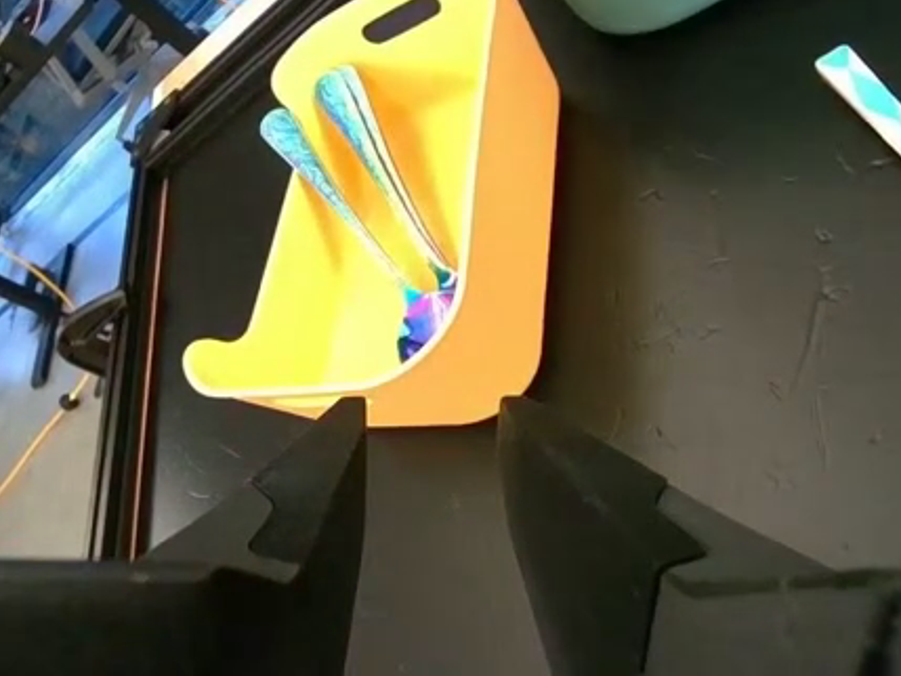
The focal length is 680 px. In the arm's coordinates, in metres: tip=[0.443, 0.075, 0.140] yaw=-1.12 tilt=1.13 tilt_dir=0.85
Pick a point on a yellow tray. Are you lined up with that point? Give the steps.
Yellow tray: pixel (498, 173)
Going straight down, the gripper lands at: (700, 586)
Offset right in the picture ≈ -0.012 m
Offset up in the picture ≈ 0.127 m
Picture right, in the arm's axes = (cos(yaw), sin(yaw)) = (cos(-1.12), sin(-1.12)) = (0.436, -0.900)
Picture up, in the arm's axes = (-sin(yaw), cos(yaw)) = (0.900, 0.436)
Move = offset right × picture right + offset up × picture up = -0.012 × (0.436, -0.900) + 0.127 × (0.900, 0.436) = (0.109, 0.066) m
Goal = tip + move = (0.443, 0.075) + (0.109, 0.066) = (0.552, 0.141) m
Length of the move = √(0.109² + 0.066²) = 0.127 m
Lined up (within 0.02 m)? 0.127 ≥ 0.02, so no
